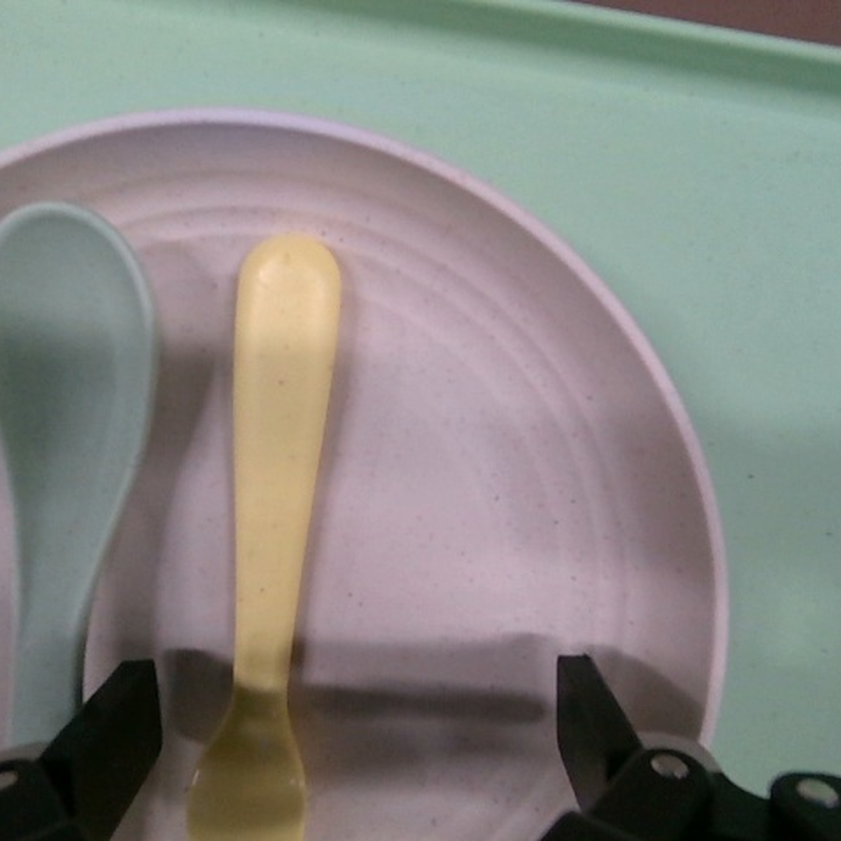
fingertip-to-light-green tray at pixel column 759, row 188 distance (metres) = 0.15
shift to point the gripper at the grey-green spoon (metres) = left by 0.06 and up by 0.08
alignment offset from the gripper's centerline to the round off-white plate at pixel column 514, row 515 (metres) = right by 0.04 and up by 0.04
the grey-green spoon range from camera (metres) = 0.13
